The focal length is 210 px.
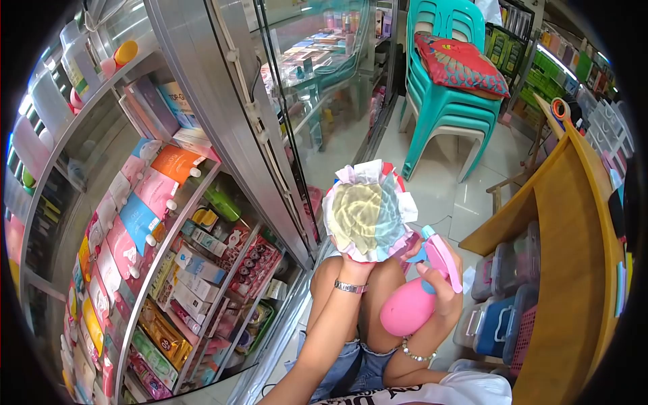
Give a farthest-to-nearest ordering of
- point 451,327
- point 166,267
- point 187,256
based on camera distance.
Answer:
point 166,267 > point 187,256 > point 451,327

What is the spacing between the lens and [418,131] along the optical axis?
29.11 inches

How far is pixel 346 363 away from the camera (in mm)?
320

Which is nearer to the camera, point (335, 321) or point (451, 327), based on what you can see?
point (451, 327)

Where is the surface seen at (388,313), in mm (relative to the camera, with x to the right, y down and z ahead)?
(104, 172, 287)

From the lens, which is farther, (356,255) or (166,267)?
(166,267)

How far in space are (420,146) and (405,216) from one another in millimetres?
611

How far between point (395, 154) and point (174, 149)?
1.098m

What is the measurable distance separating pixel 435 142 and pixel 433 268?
1.180 m

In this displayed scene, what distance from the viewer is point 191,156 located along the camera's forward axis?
0.944ft

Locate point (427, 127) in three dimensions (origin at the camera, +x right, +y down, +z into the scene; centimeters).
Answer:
(40.3, -30.2, 69.4)

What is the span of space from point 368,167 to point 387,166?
0.031 m

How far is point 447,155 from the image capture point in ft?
3.550

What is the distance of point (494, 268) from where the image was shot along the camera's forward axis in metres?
0.572

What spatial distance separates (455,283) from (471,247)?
0.785 meters

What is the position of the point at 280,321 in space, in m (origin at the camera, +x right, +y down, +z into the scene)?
(-0.169, 0.457, 0.714)

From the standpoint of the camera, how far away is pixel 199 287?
0.352 m

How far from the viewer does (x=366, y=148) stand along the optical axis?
3.580 ft

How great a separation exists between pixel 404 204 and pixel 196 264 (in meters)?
0.370

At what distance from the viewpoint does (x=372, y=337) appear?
1.212 ft

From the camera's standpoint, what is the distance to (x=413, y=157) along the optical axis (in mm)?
847

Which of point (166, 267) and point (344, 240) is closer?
point (344, 240)

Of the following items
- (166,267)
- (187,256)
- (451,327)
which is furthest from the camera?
(166,267)
